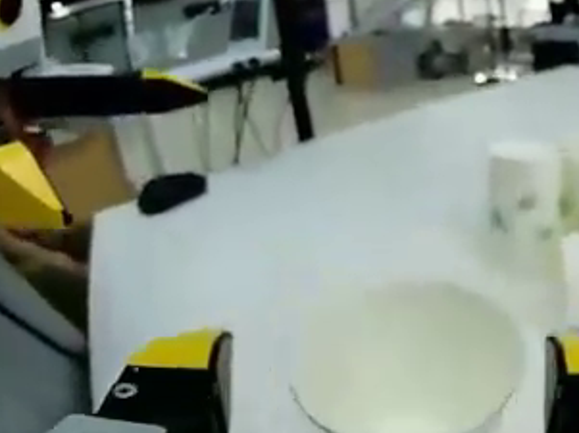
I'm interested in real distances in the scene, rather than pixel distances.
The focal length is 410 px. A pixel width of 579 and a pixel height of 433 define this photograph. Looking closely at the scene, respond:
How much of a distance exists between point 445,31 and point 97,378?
5611 millimetres

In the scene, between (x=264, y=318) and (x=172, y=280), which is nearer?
(x=264, y=318)

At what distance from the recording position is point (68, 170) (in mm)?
1626

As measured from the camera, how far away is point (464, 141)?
50.8 centimetres

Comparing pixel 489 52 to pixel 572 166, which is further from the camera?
pixel 489 52

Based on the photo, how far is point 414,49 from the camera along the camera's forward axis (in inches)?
193.33

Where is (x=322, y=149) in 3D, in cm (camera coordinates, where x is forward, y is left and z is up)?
(60.0, -4.8, 10.0)

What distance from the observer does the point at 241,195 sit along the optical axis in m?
0.497

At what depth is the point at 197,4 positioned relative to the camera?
18.431 ft

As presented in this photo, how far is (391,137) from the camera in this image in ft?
1.932

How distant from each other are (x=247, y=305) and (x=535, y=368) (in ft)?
0.641

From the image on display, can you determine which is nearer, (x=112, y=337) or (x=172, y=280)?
(x=112, y=337)

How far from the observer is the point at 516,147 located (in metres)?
0.236

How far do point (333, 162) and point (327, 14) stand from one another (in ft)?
18.066

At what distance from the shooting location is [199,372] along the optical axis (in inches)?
3.60

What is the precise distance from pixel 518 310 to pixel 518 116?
1.534ft

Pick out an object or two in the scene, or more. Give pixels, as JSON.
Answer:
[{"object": "single paper cup", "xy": [406, 420]}]

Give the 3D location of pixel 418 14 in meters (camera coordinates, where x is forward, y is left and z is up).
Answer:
(4.834, -1.673, 2.734)
